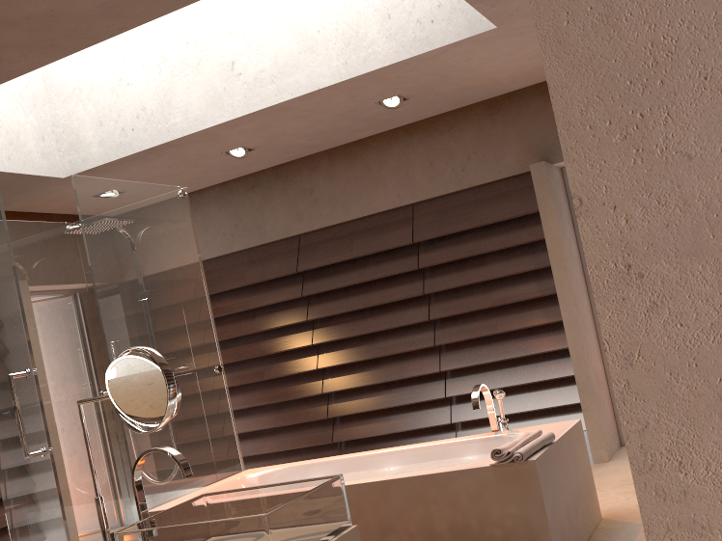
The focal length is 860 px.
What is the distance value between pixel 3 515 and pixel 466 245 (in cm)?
362

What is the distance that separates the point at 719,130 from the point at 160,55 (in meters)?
4.72

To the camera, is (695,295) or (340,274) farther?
(340,274)

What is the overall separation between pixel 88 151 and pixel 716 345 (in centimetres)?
508

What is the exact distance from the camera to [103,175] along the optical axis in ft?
18.8

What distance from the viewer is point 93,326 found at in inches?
215

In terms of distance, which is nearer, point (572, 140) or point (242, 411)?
point (572, 140)

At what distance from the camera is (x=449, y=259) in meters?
6.03

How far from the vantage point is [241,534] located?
1.73 metres

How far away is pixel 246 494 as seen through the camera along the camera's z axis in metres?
2.12

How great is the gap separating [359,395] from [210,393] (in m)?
1.77

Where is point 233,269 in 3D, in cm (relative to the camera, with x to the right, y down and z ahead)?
(-102, 0, 693)

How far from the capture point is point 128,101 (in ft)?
17.5

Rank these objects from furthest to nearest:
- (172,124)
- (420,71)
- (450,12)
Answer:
1. (172,124)
2. (420,71)
3. (450,12)

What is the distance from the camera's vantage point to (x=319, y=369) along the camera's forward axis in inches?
261

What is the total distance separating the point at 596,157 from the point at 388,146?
5.38m

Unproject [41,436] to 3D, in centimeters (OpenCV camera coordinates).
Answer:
(-146, 76, 399)

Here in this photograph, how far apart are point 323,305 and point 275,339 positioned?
1.69 feet

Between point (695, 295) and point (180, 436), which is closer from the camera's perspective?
point (695, 295)

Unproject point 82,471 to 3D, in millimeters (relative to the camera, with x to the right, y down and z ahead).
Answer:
(-1640, 1187, 5110)

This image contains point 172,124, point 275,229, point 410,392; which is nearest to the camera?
point 172,124

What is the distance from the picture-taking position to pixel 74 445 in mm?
5106

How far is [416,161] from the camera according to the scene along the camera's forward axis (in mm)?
6210
